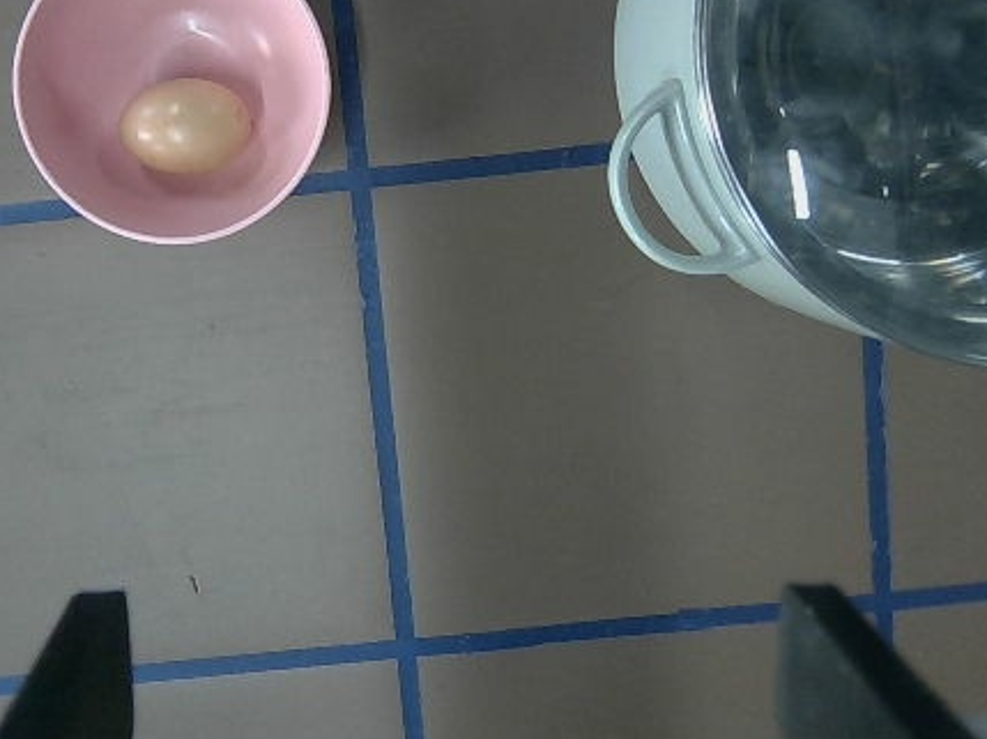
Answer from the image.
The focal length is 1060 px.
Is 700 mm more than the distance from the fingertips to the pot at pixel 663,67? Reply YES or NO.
YES.
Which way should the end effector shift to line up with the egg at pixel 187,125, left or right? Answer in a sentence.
Compared with the jaws, the egg at pixel 187,125 is off to the left.
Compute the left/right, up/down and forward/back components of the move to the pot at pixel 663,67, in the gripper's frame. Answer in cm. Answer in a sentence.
It's 10.0 cm to the right, 9.3 cm up and 25.1 cm forward in the gripper's frame.
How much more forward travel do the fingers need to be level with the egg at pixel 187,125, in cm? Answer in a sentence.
The along-axis distance from the fingertips to the egg at pixel 187,125 works out to 32.1 cm.
